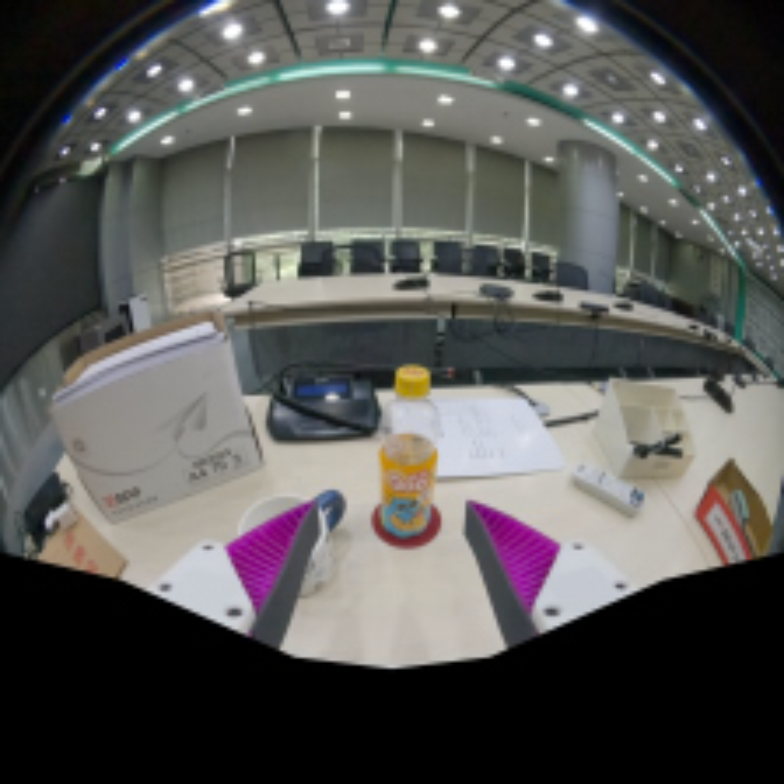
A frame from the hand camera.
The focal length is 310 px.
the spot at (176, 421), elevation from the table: 5 inches
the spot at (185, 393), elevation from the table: 7 inches
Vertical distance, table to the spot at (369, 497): 0 inches
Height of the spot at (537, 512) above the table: 0 inches
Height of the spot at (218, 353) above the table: 8 inches
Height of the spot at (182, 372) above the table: 8 inches
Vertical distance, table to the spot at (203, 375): 7 inches
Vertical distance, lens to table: 13 inches
